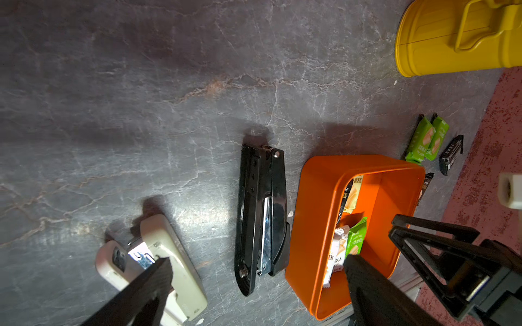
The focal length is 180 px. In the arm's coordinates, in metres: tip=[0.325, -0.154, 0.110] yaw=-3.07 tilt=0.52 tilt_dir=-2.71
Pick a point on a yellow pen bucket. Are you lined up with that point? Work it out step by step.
Yellow pen bucket: pixel (454, 35)
Spot straight below the gripper: (210, 190)
Gap right in the image ≈ 0.260 m
Gap up in the image ≈ 0.140 m
Image right, in the arm's axes = (cos(yaw), sin(yaw)) = (cos(-3.07), sin(-3.07)) = (-0.997, -0.072)
Image up, in the arm's axes = (-sin(yaw), cos(yaw)) = (0.072, -0.997)
Move = gap right × image right + gap up × image up = 0.260 × (-0.997, -0.072) + 0.140 × (0.072, -0.997) = (-0.249, -0.158) m
New position = tip + move = (0.325, -0.154) + (-0.249, -0.158) = (0.076, -0.312) m
Length of the move = √((-0.249)² + (-0.158)²) = 0.295 m
Lined up (within 0.02 m)? 0.295 ≥ 0.02, so no
